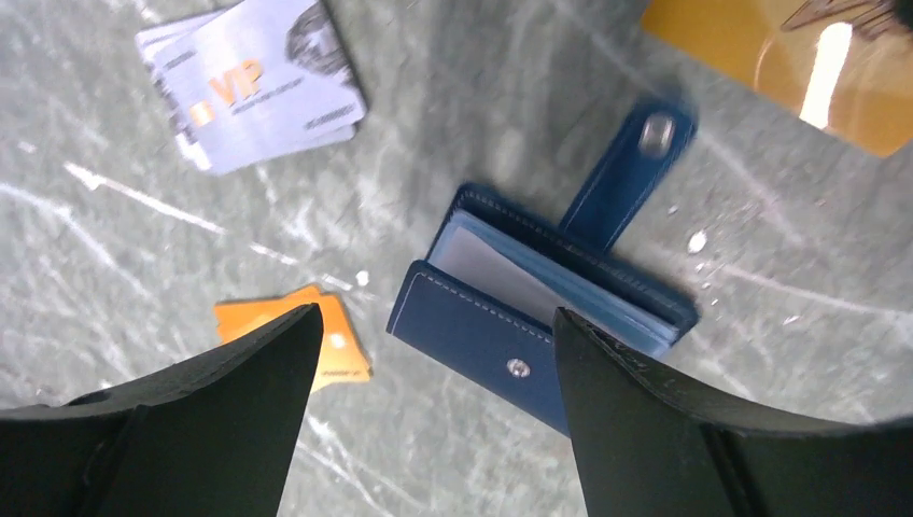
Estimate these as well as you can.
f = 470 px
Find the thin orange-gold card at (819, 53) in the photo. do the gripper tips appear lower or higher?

Lower.

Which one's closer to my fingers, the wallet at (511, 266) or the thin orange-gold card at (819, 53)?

The wallet.

